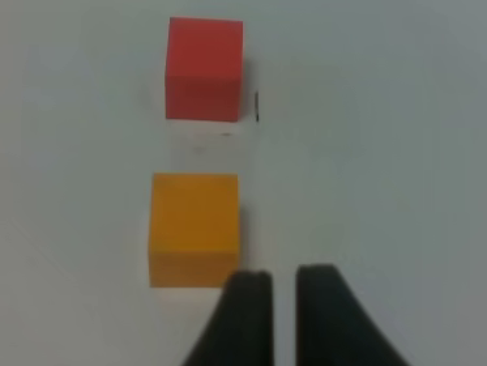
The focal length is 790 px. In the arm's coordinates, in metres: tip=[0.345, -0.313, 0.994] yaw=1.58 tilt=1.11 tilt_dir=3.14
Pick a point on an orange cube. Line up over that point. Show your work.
Orange cube: pixel (195, 229)
Where the gripper would land: below the image
Offset right in the image ≈ -0.013 m
Offset up in the image ≈ 0.136 m
Image right, in the arm's axes = (cos(yaw), sin(yaw)) = (cos(1.58), sin(1.58)) = (-0.009, 1.000)
Image up, in the arm's axes = (-sin(yaw), cos(yaw)) = (-1.000, -0.009)
Move = offset right × image right + offset up × image up = -0.013 × (-0.009, 1.000) + 0.136 × (-1.000, -0.009) = (-0.136, -0.014) m
New position = tip + move = (0.345, -0.313) + (-0.136, -0.014) = (0.209, -0.327) m
Distance to move = √((-0.136)² + (-0.014)²) = 0.137 m
Lined up before moving (within 0.02 m)? 0.137 ≥ 0.02, so no
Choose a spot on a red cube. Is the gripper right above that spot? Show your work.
Red cube: pixel (205, 66)
Where the gripper would land: below the image
Offset right in the image ≈ -0.010 m
Offset up in the image ≈ 0.230 m
Image right, in the arm's axes = (cos(yaw), sin(yaw)) = (cos(1.58), sin(1.58)) = (-0.009, 1.000)
Image up, in the arm's axes = (-sin(yaw), cos(yaw)) = (-1.000, -0.009)
Move = offset right × image right + offset up × image up = -0.010 × (-0.009, 1.000) + 0.230 × (-1.000, -0.009) = (-0.230, -0.012) m
New position = tip + move = (0.345, -0.313) + (-0.230, -0.012) = (0.115, -0.325) m
Distance to move = √((-0.230)² + (-0.012)²) = 0.230 m
Lined up (within 0.02 m)? 0.230 ≥ 0.02, so no
